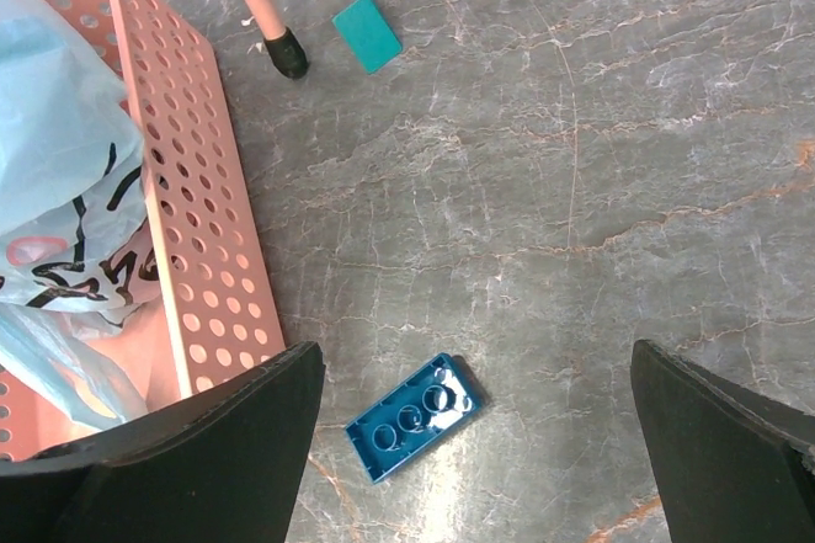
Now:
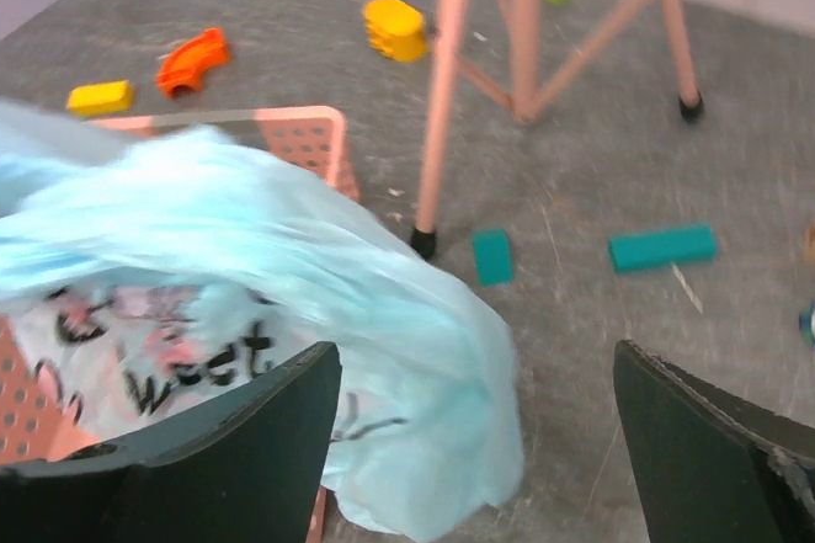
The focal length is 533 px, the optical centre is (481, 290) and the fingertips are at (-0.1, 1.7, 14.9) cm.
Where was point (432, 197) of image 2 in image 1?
[264, 1]
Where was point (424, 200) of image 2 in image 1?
[255, 8]
